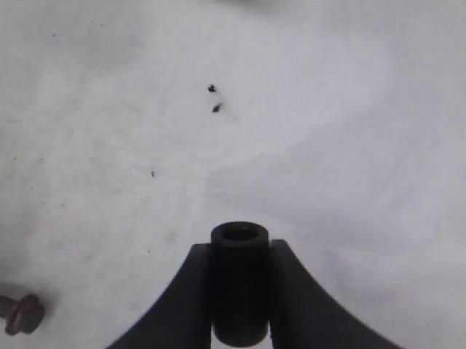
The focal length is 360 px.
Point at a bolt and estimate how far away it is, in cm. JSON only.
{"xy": [23, 315], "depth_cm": 18.0}
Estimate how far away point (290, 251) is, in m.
0.11
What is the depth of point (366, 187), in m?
0.19
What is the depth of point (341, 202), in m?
0.19
